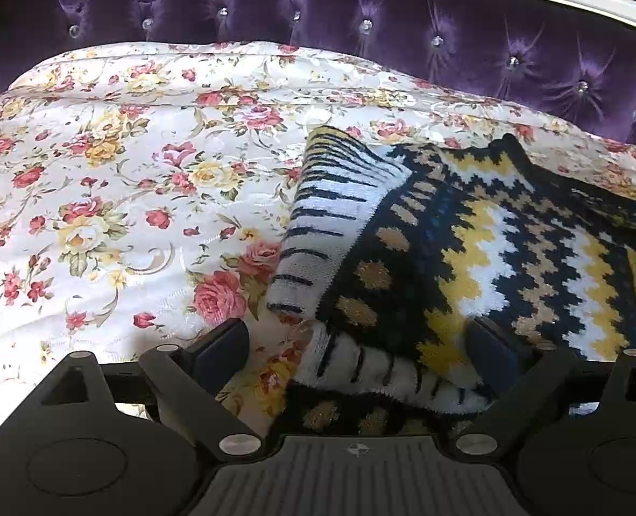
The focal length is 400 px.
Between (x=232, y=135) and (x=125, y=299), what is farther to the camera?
(x=232, y=135)

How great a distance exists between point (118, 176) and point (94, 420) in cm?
17.7

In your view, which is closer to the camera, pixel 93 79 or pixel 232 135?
pixel 232 135

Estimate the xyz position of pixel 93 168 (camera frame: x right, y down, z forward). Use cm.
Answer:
(-13.7, -5.1, 21.0)

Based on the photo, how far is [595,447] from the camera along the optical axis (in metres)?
0.05

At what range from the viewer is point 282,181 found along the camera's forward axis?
0.22 m

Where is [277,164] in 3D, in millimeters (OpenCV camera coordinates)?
(-24, -54, 229)

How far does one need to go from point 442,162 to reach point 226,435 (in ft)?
0.72

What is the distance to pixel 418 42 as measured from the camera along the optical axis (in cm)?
41.8

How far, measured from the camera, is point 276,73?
1.083 feet

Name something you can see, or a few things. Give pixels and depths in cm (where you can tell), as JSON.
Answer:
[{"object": "tufted purple headboard", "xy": [308, 6], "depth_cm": 42.1}, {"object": "floral bedspread", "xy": [93, 210], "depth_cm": 18.6}, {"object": "small knitted sweater", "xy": [513, 253], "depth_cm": 16.4}, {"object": "white-and-black striped sleeve", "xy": [330, 221]}]

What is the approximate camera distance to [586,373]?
0.253 ft

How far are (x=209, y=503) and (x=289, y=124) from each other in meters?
0.24

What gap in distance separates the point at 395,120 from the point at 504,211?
0.13m

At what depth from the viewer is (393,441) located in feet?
0.21

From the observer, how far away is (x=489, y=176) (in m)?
0.24

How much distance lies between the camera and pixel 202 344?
11.2 cm

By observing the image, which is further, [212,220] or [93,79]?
[93,79]
